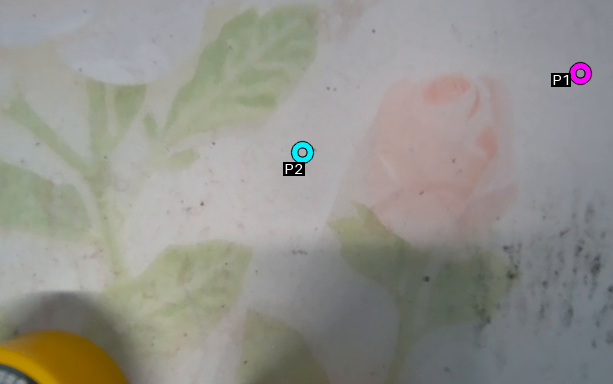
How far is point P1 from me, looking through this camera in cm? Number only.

10

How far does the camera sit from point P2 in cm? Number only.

11

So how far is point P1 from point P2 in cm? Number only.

8

